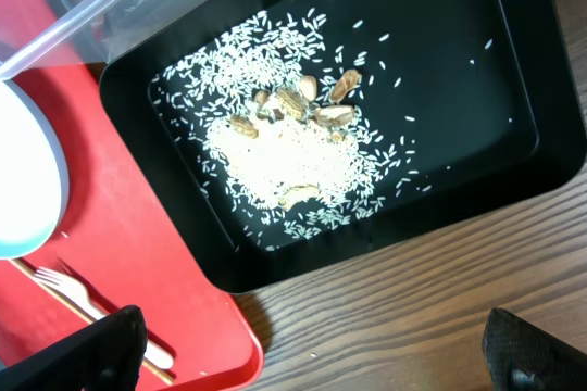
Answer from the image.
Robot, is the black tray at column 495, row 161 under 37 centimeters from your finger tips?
yes
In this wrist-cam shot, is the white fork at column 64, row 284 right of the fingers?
no
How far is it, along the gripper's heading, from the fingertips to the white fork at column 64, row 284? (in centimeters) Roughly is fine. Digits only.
20
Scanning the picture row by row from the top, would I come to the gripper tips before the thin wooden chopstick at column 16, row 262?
no
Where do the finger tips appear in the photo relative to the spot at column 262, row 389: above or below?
above
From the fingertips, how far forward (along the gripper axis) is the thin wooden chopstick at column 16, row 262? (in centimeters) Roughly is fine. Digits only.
21
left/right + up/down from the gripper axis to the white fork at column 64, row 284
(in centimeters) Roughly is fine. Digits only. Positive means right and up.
(-25, -15)
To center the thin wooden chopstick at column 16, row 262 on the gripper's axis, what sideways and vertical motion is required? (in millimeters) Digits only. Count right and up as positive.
(-292, -131)
